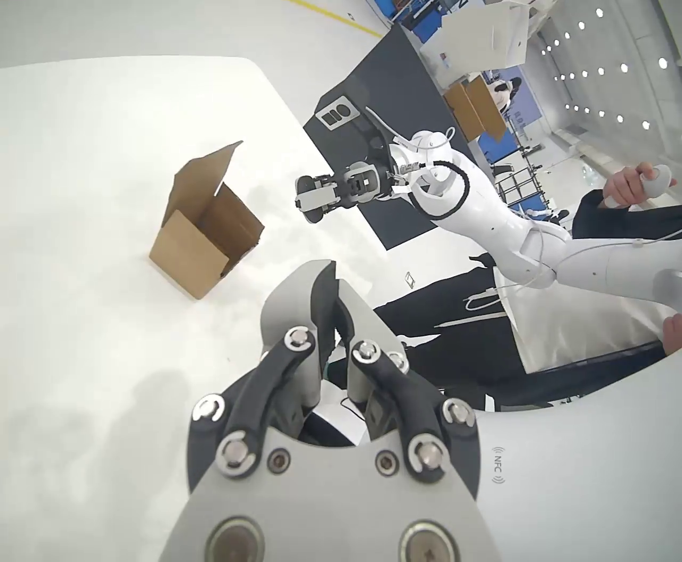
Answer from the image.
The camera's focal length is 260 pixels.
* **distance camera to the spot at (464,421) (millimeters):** 70
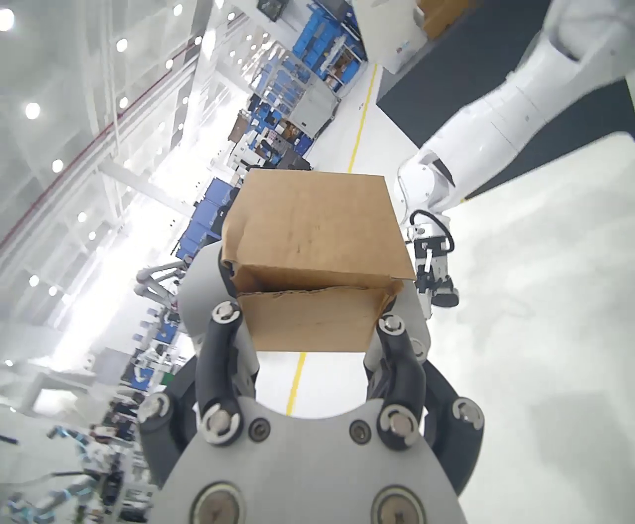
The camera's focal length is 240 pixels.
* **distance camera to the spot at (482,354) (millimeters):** 475
